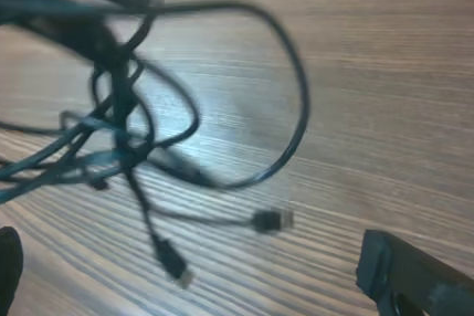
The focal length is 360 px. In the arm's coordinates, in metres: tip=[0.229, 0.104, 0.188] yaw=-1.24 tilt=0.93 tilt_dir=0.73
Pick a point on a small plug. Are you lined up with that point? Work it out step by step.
Small plug: at (272, 221)
Spot straight below the gripper: (325, 261)
Error right in the image ~ -0.037 m
Error up in the image ~ 0.031 m
Image right, in the arm's axes = (cos(yaw), sin(yaw)) = (cos(-1.24), sin(-1.24)) = (0.325, -0.946)
Image up, in the arm's axes = (-sin(yaw), cos(yaw)) = (0.946, 0.325)
Move = error right * image right + error up * image up = -0.037 * (0.325, -0.946) + 0.031 * (0.946, 0.325) = (0.017, 0.045) m
Target = tip + move = (0.229, 0.104) + (0.017, 0.045) = (0.246, 0.149) m
Distance to move = sqrt(0.017**2 + 0.045**2) = 0.048 m
Lined up (within 0.02 m)? 0.048 >= 0.02, so no
